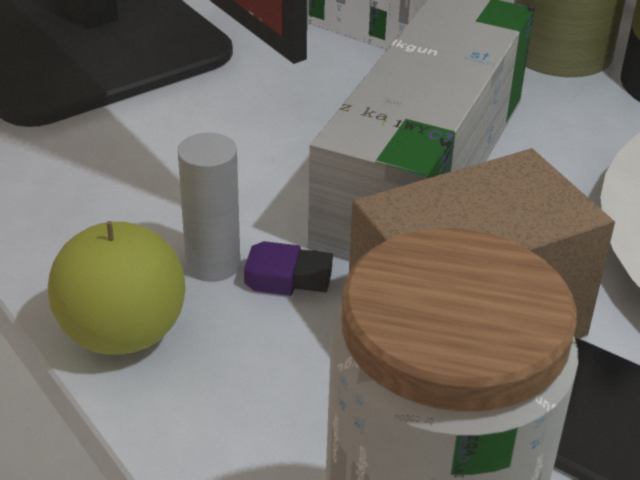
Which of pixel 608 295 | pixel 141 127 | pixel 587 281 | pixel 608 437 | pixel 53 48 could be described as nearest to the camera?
pixel 608 437

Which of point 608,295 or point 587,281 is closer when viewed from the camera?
point 587,281

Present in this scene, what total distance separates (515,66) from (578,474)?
28.5cm

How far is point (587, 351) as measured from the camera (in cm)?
54.7

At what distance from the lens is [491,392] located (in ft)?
1.119

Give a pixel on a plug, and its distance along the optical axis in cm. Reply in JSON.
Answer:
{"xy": [286, 269], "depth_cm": 57.9}

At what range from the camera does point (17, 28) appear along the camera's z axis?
2.558 ft

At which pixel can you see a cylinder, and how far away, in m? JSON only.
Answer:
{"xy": [210, 205], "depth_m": 0.561}

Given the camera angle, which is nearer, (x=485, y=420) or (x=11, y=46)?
(x=485, y=420)

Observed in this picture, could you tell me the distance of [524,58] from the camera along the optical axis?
0.707 meters

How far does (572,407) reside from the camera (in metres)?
0.519

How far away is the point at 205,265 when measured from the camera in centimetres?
58.6

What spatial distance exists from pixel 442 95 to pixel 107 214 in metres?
0.199

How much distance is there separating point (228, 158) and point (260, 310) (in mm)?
82

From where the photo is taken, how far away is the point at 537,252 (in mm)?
507

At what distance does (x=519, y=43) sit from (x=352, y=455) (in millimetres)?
371

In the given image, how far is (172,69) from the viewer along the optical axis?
2.433ft

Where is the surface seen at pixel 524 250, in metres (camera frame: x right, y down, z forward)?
(0.070, 0.004, 0.386)

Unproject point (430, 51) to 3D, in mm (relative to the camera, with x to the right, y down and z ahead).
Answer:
(64, -109, 647)
